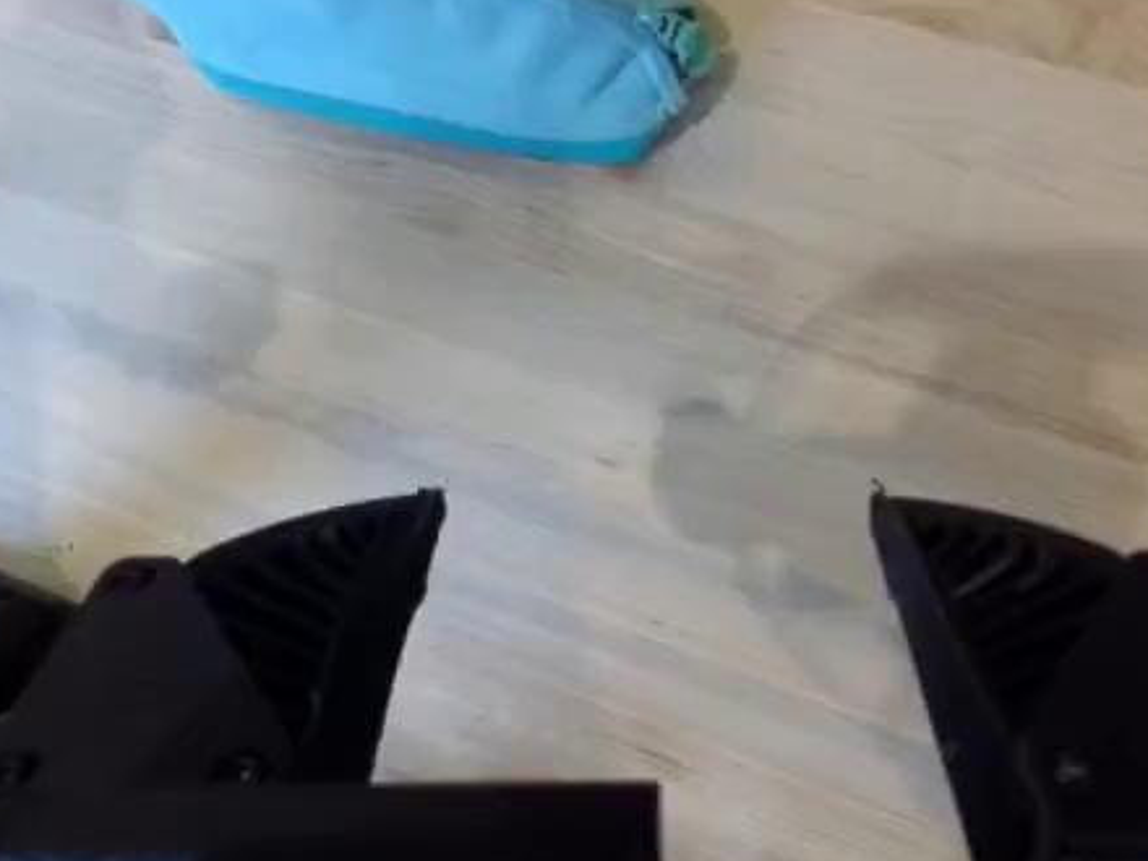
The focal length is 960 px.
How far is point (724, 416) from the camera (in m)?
0.42
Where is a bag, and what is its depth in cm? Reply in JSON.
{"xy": [517, 63], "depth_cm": 35.4}
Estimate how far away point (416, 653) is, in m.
0.46
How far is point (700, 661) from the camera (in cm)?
43.3
